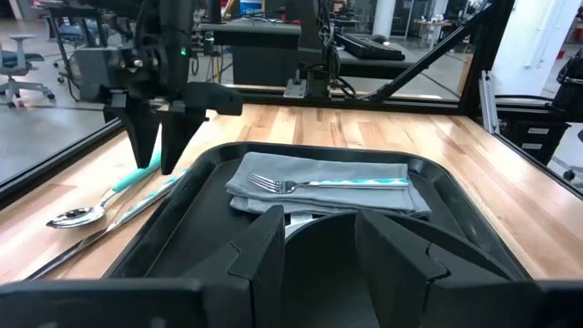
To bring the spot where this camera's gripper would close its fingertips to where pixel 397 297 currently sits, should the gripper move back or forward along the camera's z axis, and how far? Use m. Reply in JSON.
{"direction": "back", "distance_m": 0.038}

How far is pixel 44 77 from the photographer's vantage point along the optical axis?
3474 mm

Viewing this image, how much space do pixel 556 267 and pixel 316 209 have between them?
0.26 m

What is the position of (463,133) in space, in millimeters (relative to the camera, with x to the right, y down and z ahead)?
(362, -72, 629)

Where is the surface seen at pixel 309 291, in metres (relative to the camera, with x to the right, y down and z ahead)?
(0.013, 0.107, 0.254)

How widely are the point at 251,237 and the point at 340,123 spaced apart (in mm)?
586

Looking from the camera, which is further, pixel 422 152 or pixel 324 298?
pixel 422 152

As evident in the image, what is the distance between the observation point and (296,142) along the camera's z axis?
54.9 centimetres

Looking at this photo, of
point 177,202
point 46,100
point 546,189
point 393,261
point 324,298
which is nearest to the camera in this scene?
point 393,261

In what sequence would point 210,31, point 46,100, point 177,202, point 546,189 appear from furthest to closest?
1. point 46,100
2. point 210,31
3. point 546,189
4. point 177,202

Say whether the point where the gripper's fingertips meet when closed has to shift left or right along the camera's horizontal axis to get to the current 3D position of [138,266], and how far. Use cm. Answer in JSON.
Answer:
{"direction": "left", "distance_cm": 14.8}

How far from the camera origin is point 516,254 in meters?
0.33

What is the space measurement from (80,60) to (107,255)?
188 millimetres

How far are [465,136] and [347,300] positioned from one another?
0.52 m

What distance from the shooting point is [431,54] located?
68.2cm

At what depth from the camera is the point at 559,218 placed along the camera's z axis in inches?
15.30

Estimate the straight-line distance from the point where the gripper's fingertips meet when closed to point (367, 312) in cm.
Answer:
17.8

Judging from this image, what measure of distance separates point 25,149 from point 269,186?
2621 mm

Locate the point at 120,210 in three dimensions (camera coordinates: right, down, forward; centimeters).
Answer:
(-21.0, 5.2, 35.4)

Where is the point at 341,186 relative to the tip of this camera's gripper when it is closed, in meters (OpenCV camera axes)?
(0.051, 0.006, 0.274)

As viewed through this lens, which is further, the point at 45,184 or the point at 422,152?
the point at 422,152

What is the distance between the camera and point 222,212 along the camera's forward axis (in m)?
0.36

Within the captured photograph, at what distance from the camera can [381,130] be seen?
623mm

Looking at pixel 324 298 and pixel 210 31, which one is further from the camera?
pixel 210 31

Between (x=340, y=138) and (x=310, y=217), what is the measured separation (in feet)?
0.89

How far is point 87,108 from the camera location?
2.89 meters

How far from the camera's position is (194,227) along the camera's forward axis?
331mm
